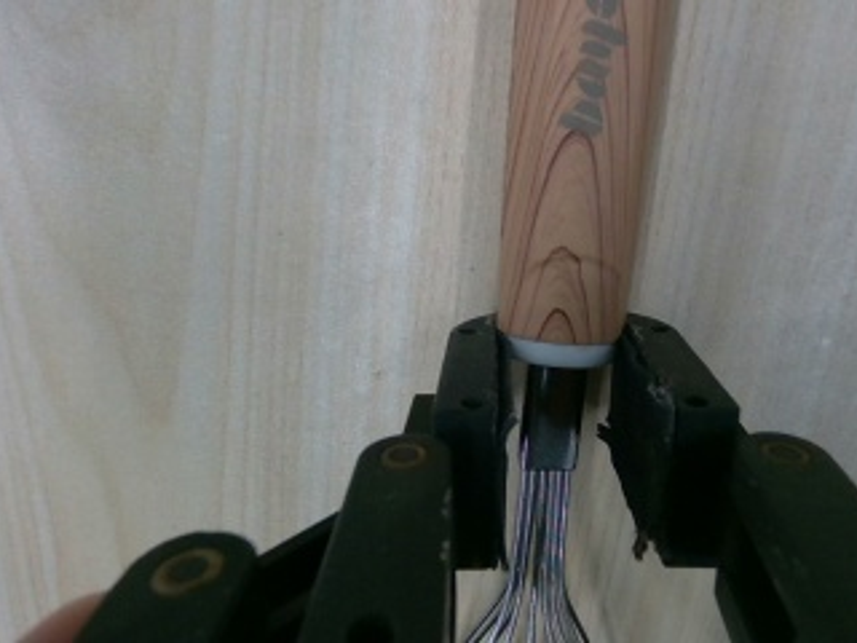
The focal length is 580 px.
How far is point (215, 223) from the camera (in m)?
0.11
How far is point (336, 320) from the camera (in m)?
0.12
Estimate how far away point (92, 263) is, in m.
0.12
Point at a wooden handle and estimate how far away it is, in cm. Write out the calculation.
Location: (587, 49)
Edges: (506, 165), (645, 175)
Size in pixels = sqrt((645 - 506)**2 + (175 - 165)**2) = 139 px
Physical size ~ 1.9 cm
Distance = focal length * physical size / size in pixels = 580 * 1.9 / 139 = 7.9 cm
